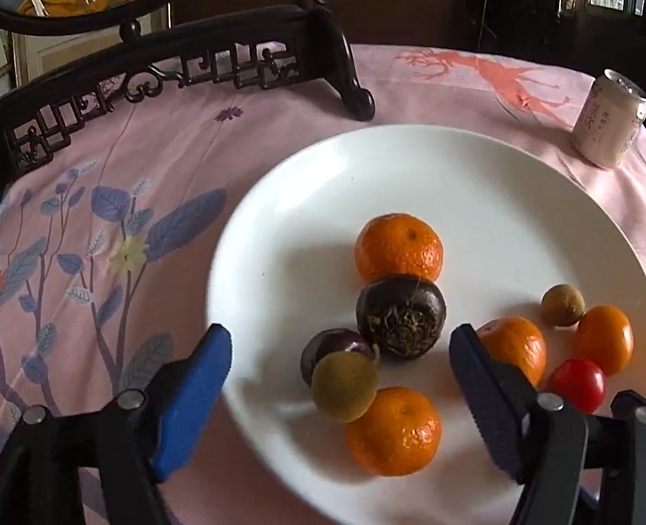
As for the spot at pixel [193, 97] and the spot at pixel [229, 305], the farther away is the spot at pixel [193, 97].
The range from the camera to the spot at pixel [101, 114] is 26.7 cm.
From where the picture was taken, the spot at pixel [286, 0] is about 78.0 cm away.
